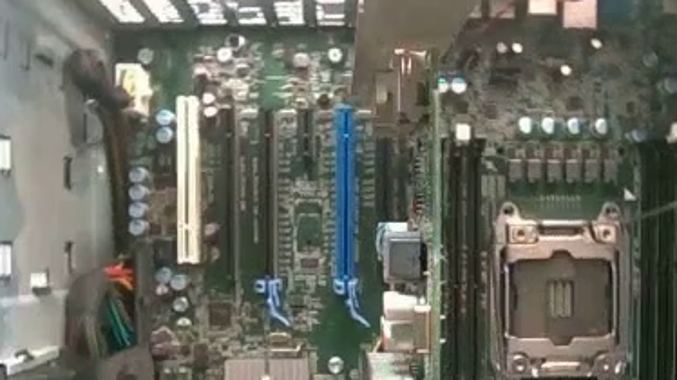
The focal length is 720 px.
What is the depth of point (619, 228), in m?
0.38
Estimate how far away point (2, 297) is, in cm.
25.6
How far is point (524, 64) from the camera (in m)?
0.38
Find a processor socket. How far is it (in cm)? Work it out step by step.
Location: (560, 317)
Edges: (560, 221), (560, 377)
Apparent size = 377 - 221 = 156 px
Real size ≈ 8.3 cm
Distance = focal length * real size / apparent size = 720 * 8.3 / 156 = 38.3 cm
